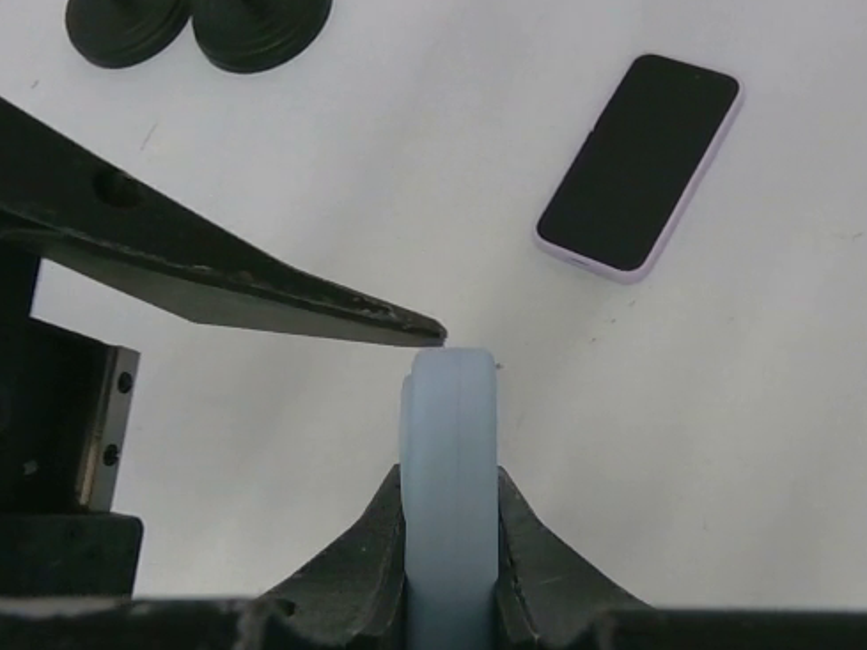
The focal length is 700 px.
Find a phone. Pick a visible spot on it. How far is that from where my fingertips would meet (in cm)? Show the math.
Where the fingertips would meet: pixel (452, 478), depth ≈ 14.9 cm
Phone: pixel (610, 218), depth ≈ 40.7 cm
Ahead = object depth − fingertip depth = 40.7 − 14.9 = 25.8 cm
Right of the fingertips ≈ 9.1 cm
Down from the fingertips ≈ -12.3 cm
Straight-line distance = √(ahead² + right² + down²) = √(25.8² + 9.1² + (-12.3)²) = 30.0 cm
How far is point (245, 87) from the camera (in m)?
0.515
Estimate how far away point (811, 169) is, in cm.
39.7
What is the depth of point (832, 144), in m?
0.398
